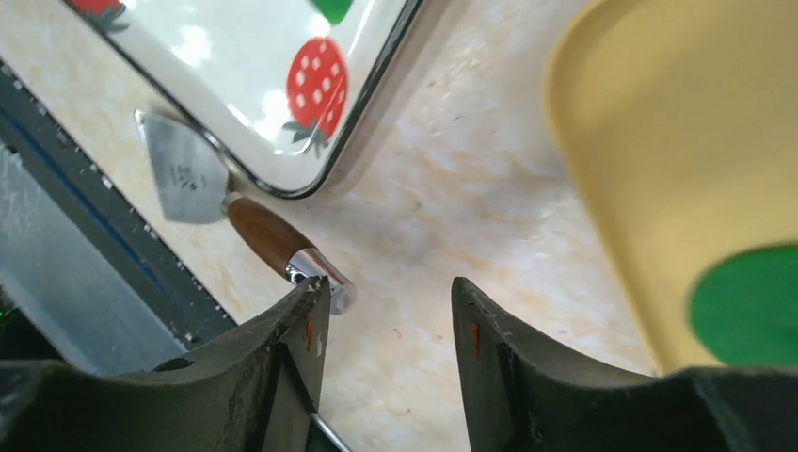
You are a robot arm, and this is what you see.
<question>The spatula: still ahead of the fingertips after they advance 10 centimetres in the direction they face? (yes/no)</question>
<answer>yes</answer>
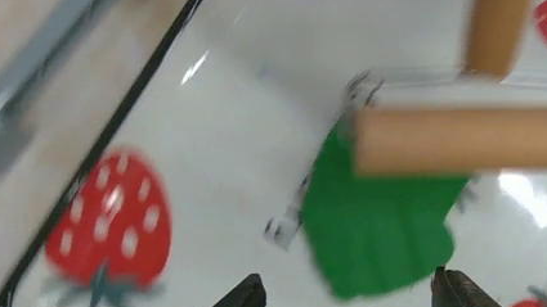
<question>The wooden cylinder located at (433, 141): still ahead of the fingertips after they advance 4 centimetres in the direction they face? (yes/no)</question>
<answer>yes</answer>
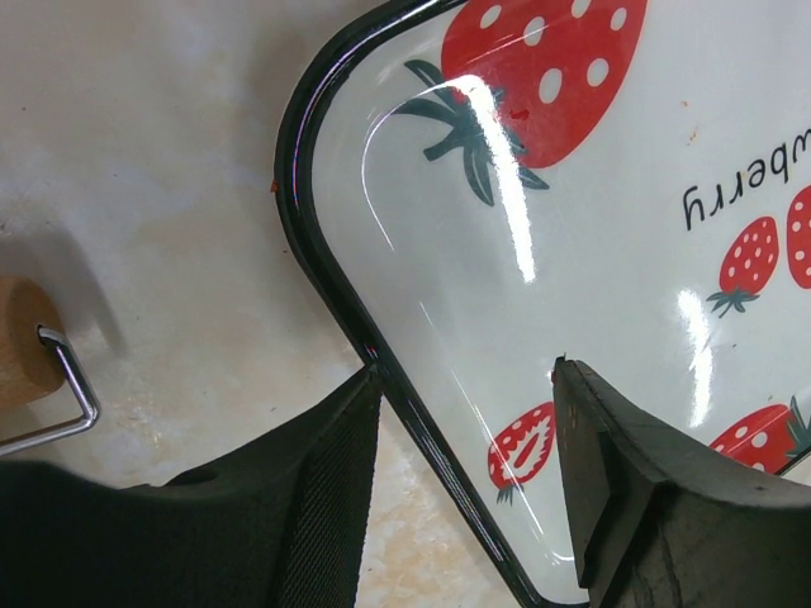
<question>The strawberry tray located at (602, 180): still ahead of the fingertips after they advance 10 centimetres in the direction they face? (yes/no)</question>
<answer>no</answer>
